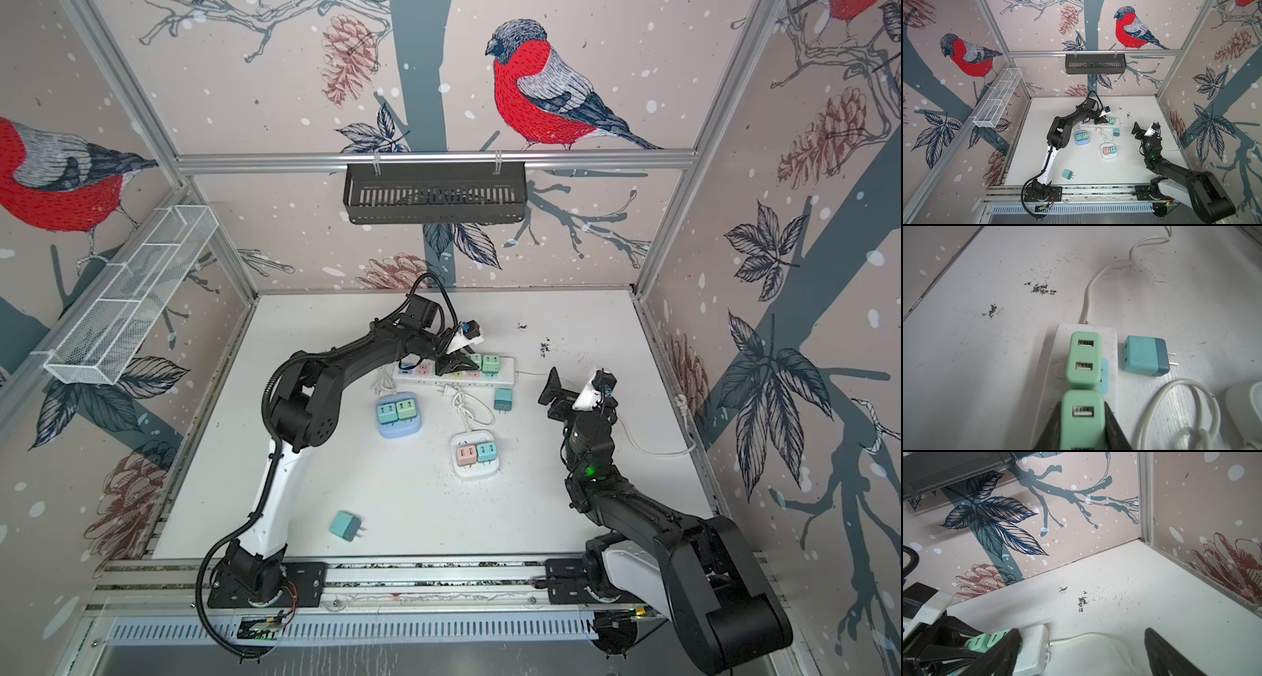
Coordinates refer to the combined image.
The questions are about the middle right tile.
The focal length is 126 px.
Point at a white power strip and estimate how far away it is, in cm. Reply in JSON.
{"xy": [1111, 342], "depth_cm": 15.3}
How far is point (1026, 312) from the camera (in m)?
0.214
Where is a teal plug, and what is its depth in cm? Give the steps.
Location: (1143, 356)
Opposite edges: (1149, 375), (1152, 337)
Size in the image = sqrt((1152 - 1149)**2 + (375 - 337)**2) = 38 px
Physical size ~ 4.4 cm
Depth = focal length * physical size / size in the image = 126 * 4.4 / 38 = 14.6 cm
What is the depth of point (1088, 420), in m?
0.070
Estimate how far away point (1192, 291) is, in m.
0.232
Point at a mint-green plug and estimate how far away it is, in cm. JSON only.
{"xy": [1081, 429], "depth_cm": 6.8}
